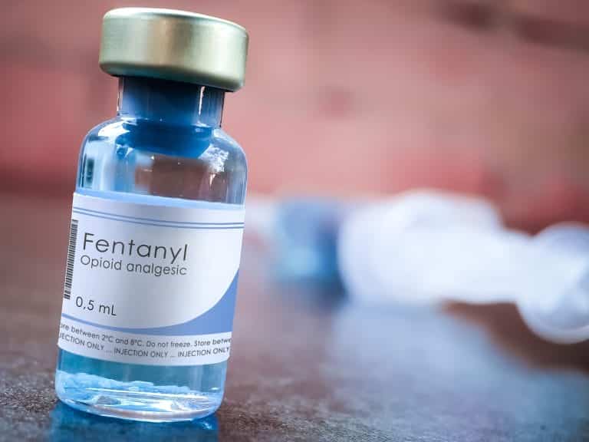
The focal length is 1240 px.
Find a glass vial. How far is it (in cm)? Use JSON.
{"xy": [156, 225], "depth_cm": 11.0}
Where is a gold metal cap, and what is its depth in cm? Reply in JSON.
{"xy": [173, 46], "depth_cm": 10.9}
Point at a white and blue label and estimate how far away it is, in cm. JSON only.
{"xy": [150, 281], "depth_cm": 11.1}
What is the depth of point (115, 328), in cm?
11.2
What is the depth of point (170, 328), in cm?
11.2
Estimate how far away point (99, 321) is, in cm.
11.2
